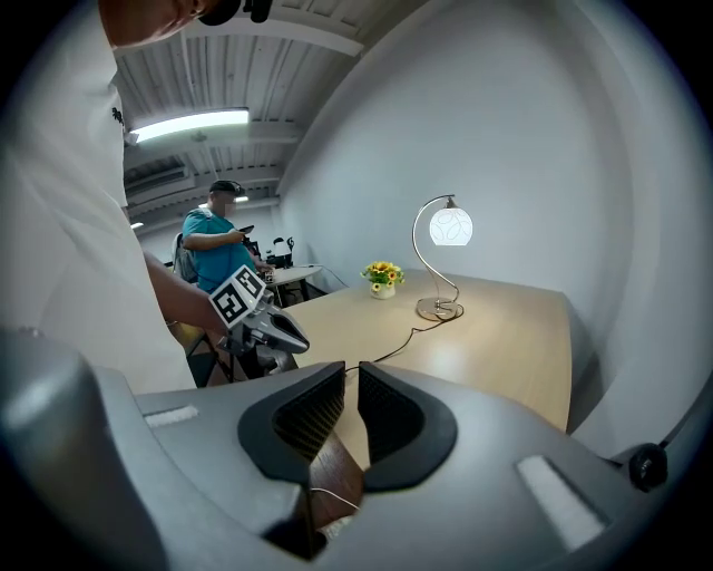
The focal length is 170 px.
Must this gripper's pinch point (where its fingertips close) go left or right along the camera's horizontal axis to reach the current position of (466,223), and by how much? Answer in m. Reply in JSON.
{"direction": "right", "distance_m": 0.318}

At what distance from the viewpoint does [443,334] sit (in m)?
0.450

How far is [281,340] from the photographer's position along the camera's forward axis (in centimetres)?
26.5

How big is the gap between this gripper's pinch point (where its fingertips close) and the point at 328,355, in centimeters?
37.2

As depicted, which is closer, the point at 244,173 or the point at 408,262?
the point at 408,262

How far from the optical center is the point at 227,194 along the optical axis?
2.917 feet

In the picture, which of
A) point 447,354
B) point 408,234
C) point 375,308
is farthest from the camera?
point 408,234

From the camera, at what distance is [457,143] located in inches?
26.89

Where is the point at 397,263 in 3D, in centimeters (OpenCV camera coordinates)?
(33.2, -15.4, 137.0)

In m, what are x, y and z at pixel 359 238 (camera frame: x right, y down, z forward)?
(0.022, -0.454, 1.696)

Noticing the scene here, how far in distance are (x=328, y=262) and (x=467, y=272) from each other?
6.525 feet

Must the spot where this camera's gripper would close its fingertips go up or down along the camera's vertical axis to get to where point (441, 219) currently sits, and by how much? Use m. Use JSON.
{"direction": "up", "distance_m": 0.237}

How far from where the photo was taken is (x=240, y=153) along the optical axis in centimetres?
227.0

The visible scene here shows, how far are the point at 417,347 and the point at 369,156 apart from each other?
4.898ft

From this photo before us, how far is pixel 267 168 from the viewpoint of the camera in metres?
3.122

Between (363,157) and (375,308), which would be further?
(363,157)

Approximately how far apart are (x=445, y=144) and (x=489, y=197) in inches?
16.09

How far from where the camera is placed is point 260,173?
10.033ft

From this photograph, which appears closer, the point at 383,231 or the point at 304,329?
the point at 304,329

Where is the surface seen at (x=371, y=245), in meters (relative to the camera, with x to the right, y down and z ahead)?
(0.137, -0.346, 1.575)

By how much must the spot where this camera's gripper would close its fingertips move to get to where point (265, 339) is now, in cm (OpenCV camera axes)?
(-14.8, 4.4, 15.1)

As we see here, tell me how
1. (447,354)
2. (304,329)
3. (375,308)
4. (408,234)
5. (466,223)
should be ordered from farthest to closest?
1. (408,234)
2. (375,308)
3. (304,329)
4. (466,223)
5. (447,354)

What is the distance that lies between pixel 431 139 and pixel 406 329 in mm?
1090

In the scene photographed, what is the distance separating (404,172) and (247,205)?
4.838 metres

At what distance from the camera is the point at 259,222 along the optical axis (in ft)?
14.431

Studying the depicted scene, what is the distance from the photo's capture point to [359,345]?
1.538 feet

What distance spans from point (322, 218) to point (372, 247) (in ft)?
3.605
